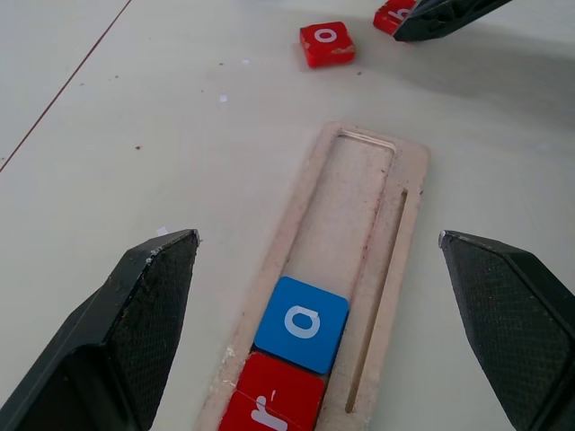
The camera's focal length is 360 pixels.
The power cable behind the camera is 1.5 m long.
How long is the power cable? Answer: The power cable is 1.5 m long.
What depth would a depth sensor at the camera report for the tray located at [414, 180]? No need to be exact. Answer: Close to 18 cm.
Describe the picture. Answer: A gripper's dark jaws frame a pale tray holding a blue and a red lettered block, with two more red blocks further back on a pale surface, one of them by another dark gripper-like tip.
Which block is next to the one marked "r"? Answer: The blue block is next to the block marked "r".
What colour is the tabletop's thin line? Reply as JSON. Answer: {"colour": "red"}
